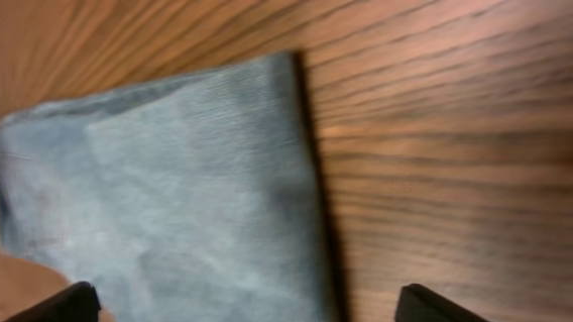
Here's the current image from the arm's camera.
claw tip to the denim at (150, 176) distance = 0.144 meters
